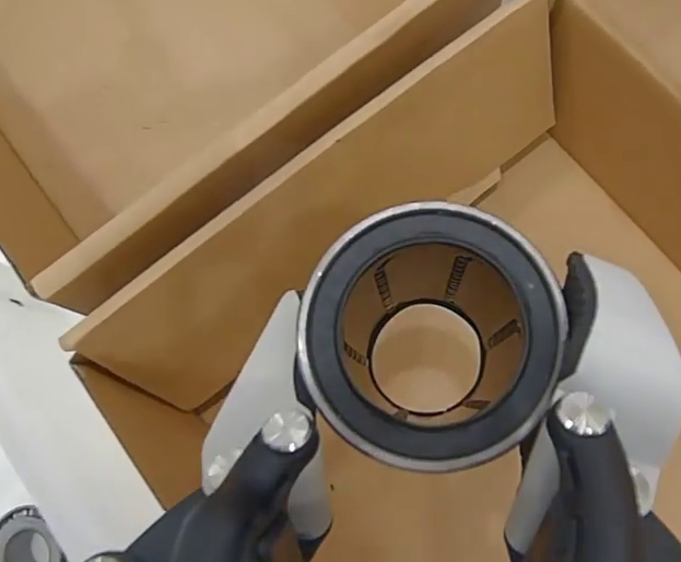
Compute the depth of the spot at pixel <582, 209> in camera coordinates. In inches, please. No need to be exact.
Around 9 inches.

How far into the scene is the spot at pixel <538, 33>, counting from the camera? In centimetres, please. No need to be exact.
I'd say 18 centimetres.

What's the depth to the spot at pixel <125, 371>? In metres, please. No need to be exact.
Close to 0.19 metres.

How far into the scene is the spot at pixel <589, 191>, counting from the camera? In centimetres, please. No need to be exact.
22 centimetres.

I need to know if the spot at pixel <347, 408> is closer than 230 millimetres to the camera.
Yes

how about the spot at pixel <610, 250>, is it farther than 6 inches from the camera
Yes

